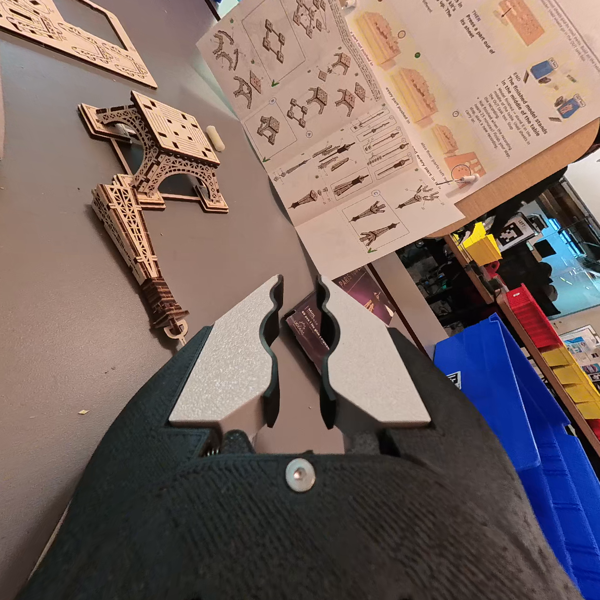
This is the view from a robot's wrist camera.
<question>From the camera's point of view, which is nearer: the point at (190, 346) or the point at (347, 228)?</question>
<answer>point at (190, 346)</answer>
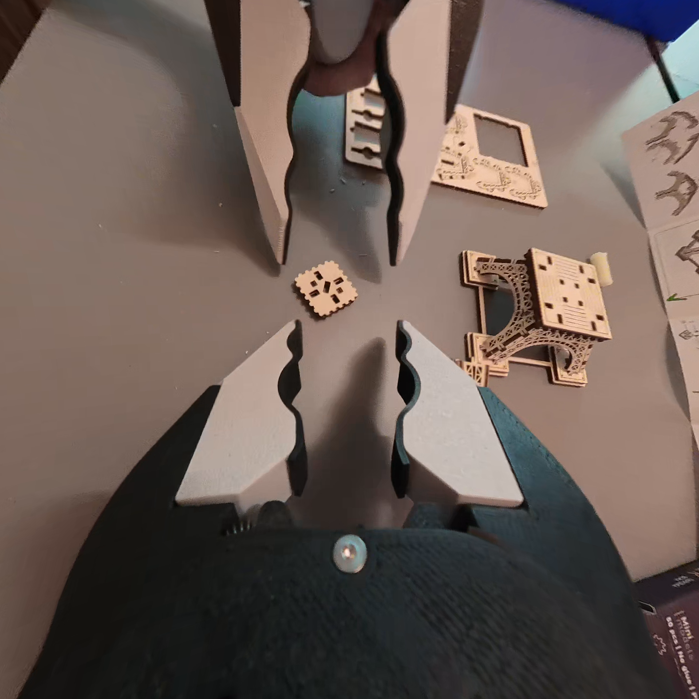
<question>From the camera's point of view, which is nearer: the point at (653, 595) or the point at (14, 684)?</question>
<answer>point at (14, 684)</answer>
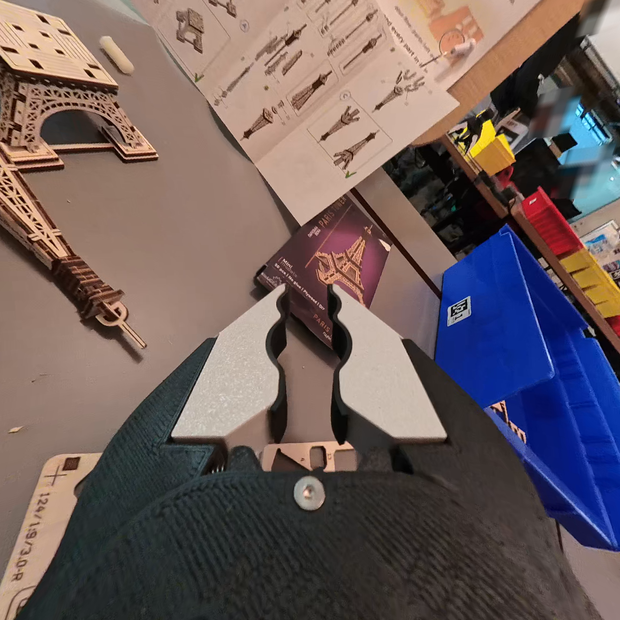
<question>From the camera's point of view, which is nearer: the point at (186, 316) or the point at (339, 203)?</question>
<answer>point at (186, 316)</answer>
